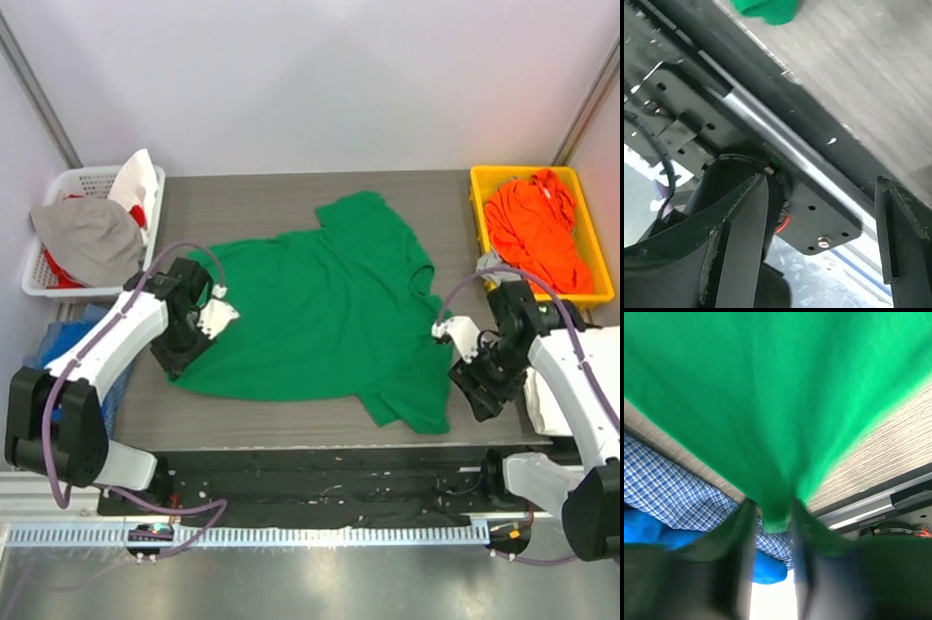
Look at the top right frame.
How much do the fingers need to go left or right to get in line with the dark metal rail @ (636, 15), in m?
Left 0.113 meters
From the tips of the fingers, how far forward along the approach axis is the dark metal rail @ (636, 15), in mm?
Approximately 118 millimeters
